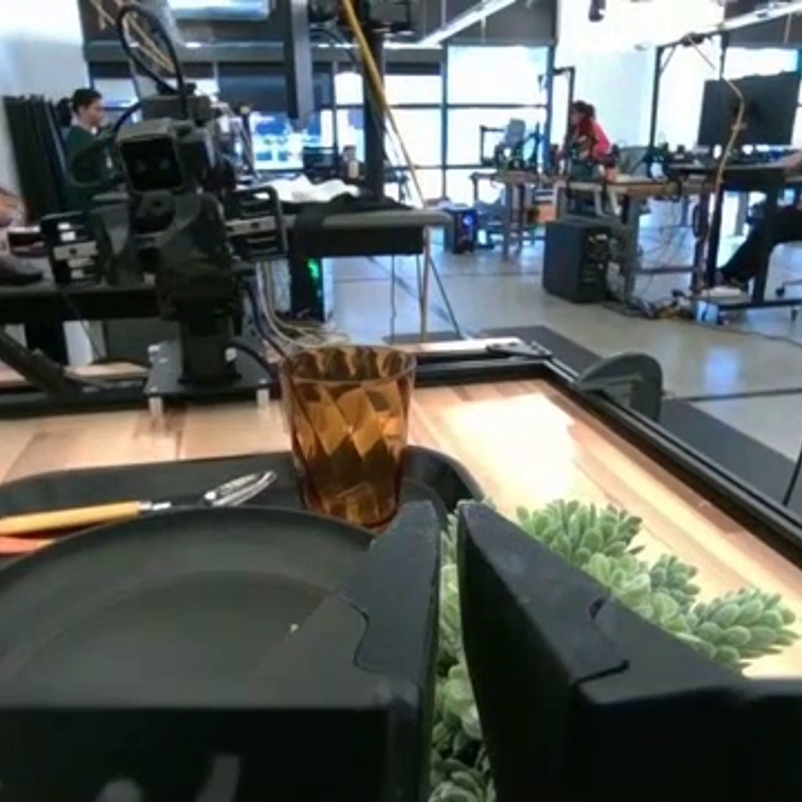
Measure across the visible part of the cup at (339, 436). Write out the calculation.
True size ≈ 7.4 cm
Opposite edges: (292, 436), (406, 436)
Apparent size = 406 − 292 = 114 px
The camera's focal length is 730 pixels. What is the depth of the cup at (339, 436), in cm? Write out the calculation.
Depth = focal length × true size / apparent size = 730 × 7.4 / 114 = 47.4 cm
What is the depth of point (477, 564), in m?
0.091
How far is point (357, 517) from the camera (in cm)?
48.6
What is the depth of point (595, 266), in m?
5.461
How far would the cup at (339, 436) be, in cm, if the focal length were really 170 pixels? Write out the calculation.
Depth = focal length × true size / apparent size = 170 × 7.4 / 114 = 11.0 cm
